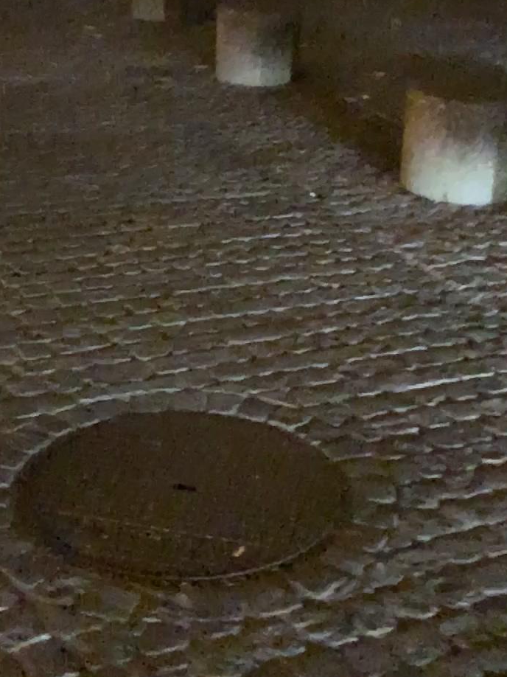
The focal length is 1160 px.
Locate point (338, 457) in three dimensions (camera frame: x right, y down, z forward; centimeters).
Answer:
(20, 28, 274)

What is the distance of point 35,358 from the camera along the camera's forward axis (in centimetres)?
316

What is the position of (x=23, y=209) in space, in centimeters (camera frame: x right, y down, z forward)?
(-85, -48, 430)

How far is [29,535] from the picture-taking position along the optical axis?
7.90 ft

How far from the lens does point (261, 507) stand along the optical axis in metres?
2.53

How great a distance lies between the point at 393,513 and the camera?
100 inches

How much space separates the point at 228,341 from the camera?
333 cm

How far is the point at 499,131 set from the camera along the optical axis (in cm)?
477

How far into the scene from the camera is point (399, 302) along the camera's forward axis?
368 centimetres

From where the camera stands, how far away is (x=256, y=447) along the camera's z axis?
9.07 ft

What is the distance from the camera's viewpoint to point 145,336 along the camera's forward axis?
333 centimetres
